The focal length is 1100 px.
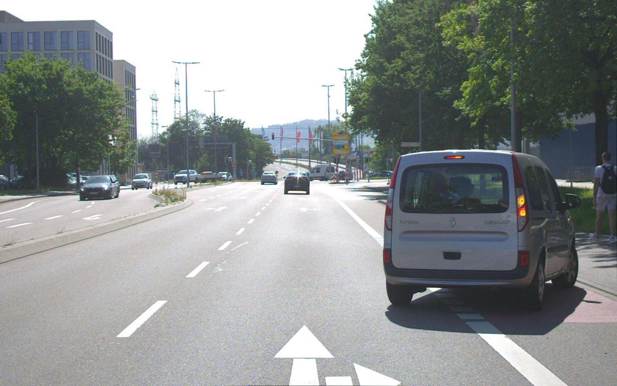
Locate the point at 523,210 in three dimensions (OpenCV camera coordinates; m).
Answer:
(2.29, 0.22, 11.63)

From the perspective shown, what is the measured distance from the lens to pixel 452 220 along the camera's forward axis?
11811 millimetres

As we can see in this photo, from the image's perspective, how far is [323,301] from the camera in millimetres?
13192

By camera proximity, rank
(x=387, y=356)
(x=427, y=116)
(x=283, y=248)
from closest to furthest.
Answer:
(x=387, y=356), (x=283, y=248), (x=427, y=116)

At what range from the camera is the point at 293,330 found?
1088cm

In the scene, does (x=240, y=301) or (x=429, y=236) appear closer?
(x=429, y=236)

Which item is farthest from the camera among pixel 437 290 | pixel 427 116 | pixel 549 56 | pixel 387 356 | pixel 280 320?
pixel 427 116

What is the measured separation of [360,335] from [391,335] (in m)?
0.30

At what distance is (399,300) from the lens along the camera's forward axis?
12.3m

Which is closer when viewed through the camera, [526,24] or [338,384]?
[338,384]

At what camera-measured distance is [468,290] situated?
12.6m

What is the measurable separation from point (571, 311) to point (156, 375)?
5789 millimetres

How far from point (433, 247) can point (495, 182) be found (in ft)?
3.16

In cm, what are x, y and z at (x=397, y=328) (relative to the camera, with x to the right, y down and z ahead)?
(90, 137, 1091)

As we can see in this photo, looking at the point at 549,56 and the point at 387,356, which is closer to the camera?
the point at 387,356

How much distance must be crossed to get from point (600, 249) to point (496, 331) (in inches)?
418

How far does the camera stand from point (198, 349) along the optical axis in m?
9.55

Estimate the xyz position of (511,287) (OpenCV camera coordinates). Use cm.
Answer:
(216, 103, 1163)

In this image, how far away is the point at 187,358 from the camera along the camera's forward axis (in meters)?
9.00

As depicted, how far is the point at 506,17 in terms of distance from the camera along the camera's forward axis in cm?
3035

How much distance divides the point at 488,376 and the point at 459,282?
3384mm

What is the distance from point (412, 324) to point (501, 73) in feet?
89.4

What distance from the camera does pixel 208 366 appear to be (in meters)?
8.83
